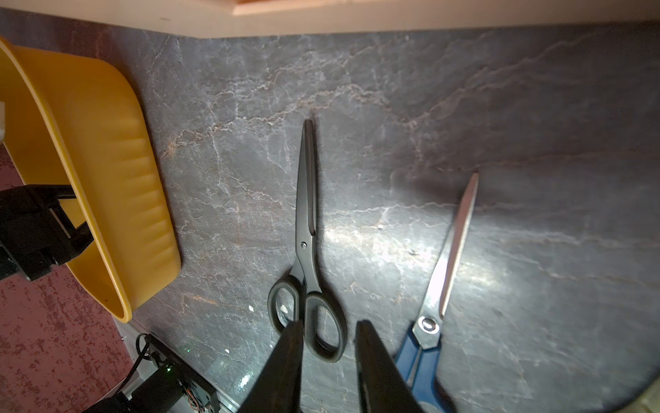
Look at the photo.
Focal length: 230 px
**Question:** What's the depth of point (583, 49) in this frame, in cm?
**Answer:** It's roughly 7.7 cm from the lens.

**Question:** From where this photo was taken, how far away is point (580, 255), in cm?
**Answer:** 9.6 cm from the camera.

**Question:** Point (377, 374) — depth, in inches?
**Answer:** I'd estimate 2.6 in.

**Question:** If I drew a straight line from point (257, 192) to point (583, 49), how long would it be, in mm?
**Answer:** My estimate is 171 mm.

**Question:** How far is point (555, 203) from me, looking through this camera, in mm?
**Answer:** The camera is 94 mm from point (555, 203).

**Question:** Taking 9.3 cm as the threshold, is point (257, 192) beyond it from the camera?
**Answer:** Yes

